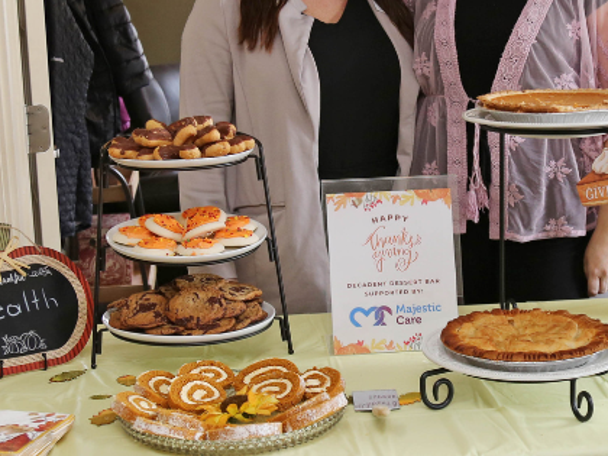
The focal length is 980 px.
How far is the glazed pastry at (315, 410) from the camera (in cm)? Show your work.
Edge pixels: (282, 426), (344, 395)
Real size: about 8.7 cm
Size in pixels = sqrt((344 - 282)^2 + (426 - 395)^2) = 69 px
Distance = focal length * real size / size in pixels = 980 * 8.7 / 69 = 123.6 cm
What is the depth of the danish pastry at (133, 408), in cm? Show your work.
Edge pixels: (114, 400), (156, 416)
Real size: about 5.7 cm
Size in pixels = sqrt((156 - 114)^2 + (416 - 400)^2) = 45 px
Distance = focal length * real size / size in pixels = 980 * 5.7 / 45 = 124.1 cm
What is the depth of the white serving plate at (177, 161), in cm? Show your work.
Edge pixels: (112, 160), (255, 150)
Real size: about 21.2 cm
Size in pixels = sqrt((255 - 112)^2 + (160 - 150)^2) = 143 px
Distance = focal length * real size / size in pixels = 980 * 21.2 / 143 = 145.3 cm
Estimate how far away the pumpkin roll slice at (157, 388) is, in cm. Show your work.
Edge pixels: (135, 384), (170, 390)
Real size: about 4.8 cm
Size in pixels = sqrt((170 - 135)^2 + (390 - 384)^2) = 36 px
Distance = focal length * real size / size in pixels = 980 * 4.8 / 36 = 130.7 cm
